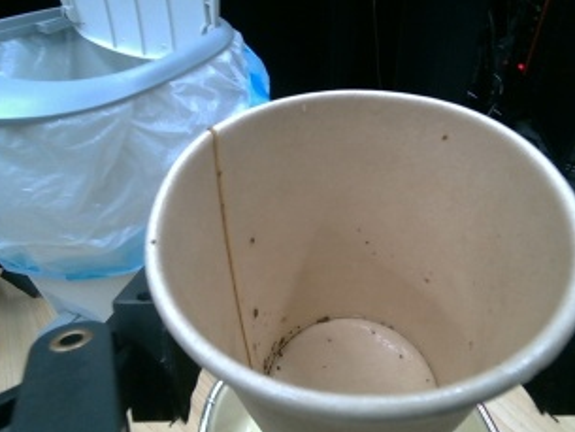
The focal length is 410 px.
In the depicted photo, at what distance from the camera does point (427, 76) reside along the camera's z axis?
4.952 ft

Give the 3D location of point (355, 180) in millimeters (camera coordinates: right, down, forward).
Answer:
(17, -9, 100)

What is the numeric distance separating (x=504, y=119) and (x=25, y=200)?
6.633ft

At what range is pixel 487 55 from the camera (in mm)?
1650

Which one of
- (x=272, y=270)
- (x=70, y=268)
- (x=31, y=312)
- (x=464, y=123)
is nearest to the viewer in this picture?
(x=464, y=123)

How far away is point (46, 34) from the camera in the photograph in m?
0.351

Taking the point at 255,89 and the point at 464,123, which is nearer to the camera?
the point at 464,123

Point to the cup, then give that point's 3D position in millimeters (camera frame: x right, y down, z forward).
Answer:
(366, 240), at (23, 7, 115)

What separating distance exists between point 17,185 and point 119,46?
0.584ft

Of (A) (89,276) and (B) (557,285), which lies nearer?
(B) (557,285)

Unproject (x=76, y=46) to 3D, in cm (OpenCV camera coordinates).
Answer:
(-18.4, -14.8, 36.8)

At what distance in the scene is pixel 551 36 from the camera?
5.163 ft

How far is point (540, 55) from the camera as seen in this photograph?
1.666m

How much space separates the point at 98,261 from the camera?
0.896 feet

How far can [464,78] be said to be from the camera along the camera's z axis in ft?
4.816

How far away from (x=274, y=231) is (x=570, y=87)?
1794 mm

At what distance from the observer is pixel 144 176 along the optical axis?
25.0cm
